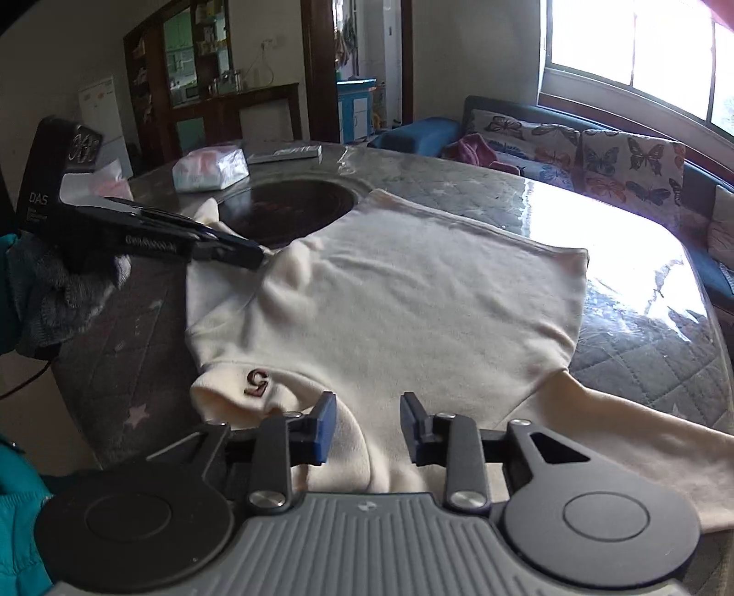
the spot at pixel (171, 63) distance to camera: 301.7 cm
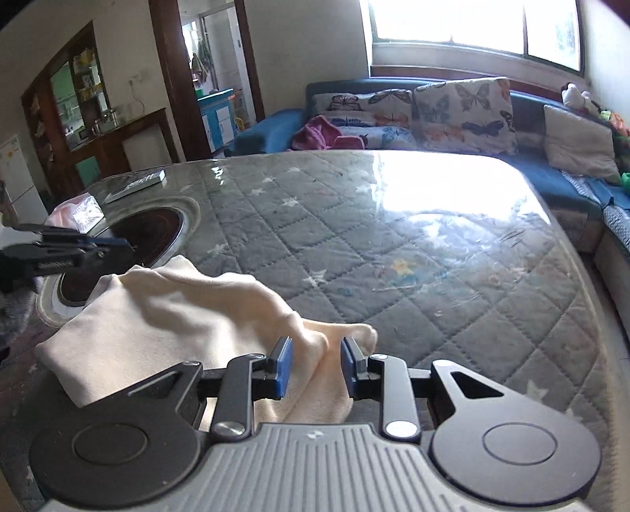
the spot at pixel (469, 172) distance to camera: 40.0 cm
